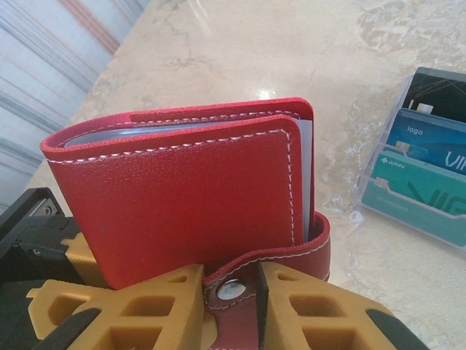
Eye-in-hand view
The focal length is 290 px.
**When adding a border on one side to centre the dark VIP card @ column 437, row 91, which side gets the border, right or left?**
right

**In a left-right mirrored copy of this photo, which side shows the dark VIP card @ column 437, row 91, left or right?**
left

